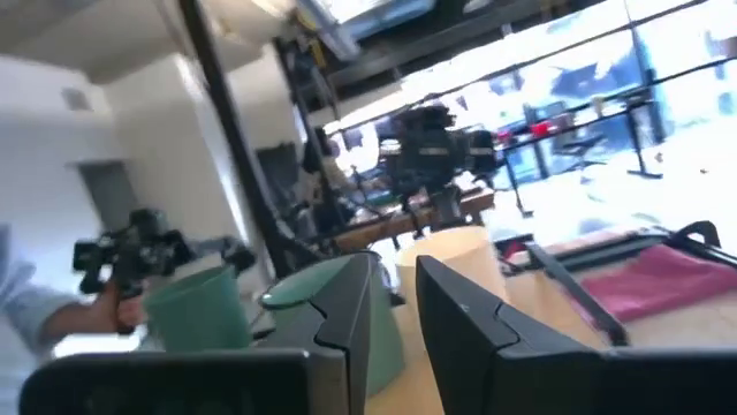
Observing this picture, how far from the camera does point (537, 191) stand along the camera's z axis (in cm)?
466.8

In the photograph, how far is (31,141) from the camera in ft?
10.107

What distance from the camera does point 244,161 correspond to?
75.7 centimetres

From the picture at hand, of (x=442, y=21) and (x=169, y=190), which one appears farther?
(x=442, y=21)

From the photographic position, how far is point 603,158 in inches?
177.88

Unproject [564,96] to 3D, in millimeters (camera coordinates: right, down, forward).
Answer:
(2390, -1362, 4514)

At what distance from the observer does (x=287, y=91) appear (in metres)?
4.815

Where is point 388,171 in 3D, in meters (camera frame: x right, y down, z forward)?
(0.032, -0.058, 0.579)

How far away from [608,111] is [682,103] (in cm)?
75.0

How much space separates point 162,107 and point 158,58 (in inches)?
19.98

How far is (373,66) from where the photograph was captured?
484.1cm

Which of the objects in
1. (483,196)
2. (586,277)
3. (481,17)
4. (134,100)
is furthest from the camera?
(481,17)

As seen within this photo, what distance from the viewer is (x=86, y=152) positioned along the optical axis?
3531 mm

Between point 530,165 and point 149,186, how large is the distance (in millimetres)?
4432

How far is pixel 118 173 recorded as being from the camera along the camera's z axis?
3.801 meters

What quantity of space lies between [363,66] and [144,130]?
268.0 cm

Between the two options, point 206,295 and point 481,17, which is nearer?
point 206,295

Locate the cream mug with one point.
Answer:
[462, 249]
